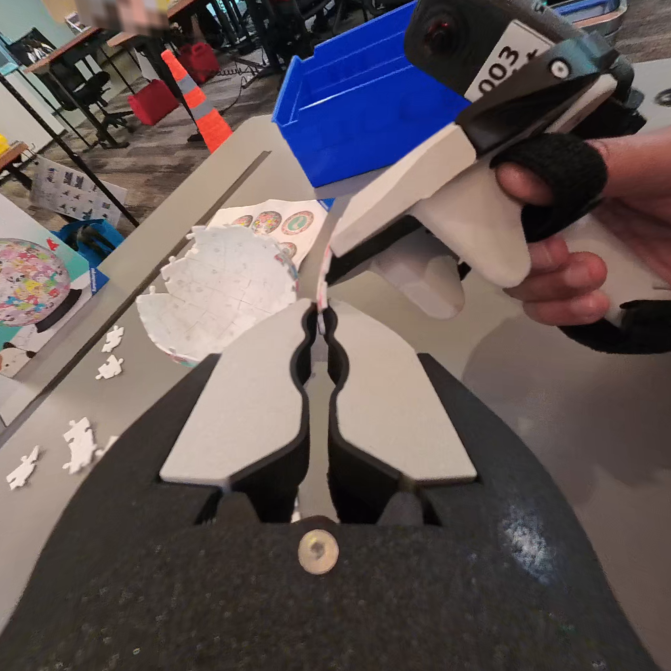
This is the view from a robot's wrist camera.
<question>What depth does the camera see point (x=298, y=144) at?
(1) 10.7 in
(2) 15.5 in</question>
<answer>(2)</answer>
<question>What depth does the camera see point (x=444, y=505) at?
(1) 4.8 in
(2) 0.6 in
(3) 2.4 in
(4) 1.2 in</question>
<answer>(3)</answer>
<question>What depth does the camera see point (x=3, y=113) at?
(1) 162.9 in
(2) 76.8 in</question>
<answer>(1)</answer>
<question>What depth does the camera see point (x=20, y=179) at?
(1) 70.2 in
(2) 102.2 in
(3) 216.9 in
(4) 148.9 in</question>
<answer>(1)</answer>
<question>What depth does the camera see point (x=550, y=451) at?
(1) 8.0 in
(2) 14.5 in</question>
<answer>(1)</answer>
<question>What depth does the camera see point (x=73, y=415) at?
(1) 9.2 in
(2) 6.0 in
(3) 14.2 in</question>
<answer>(3)</answer>
